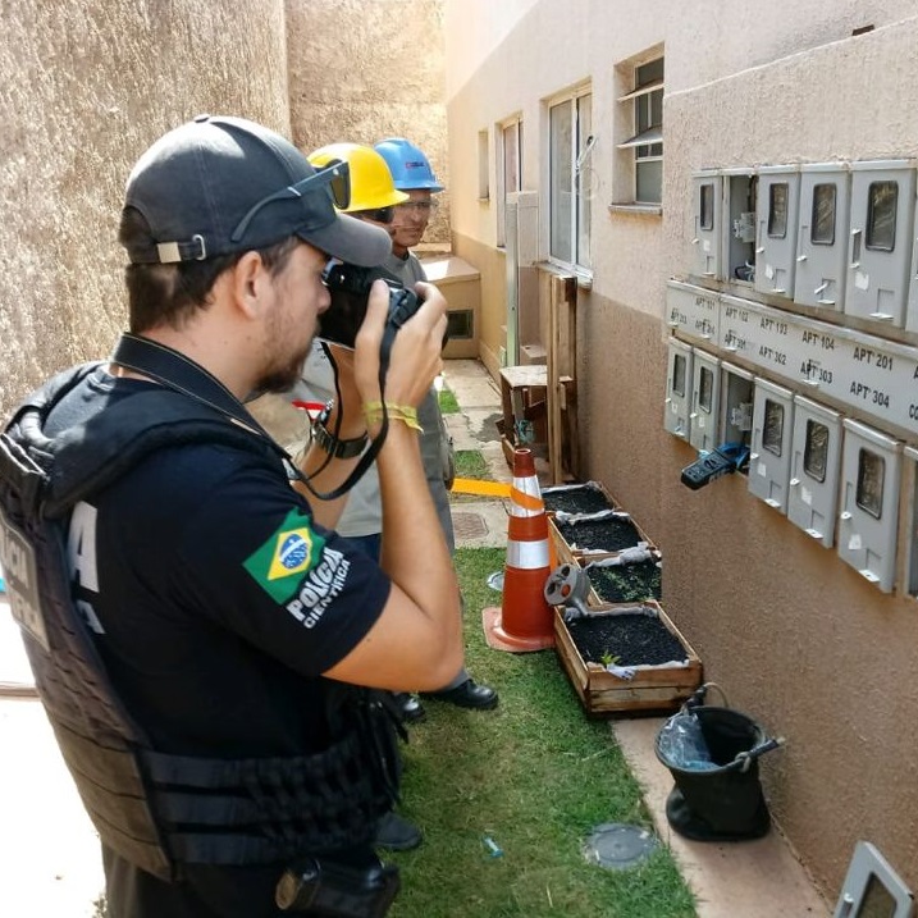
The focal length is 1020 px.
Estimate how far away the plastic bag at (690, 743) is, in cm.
342.0
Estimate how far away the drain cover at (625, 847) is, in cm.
333.8
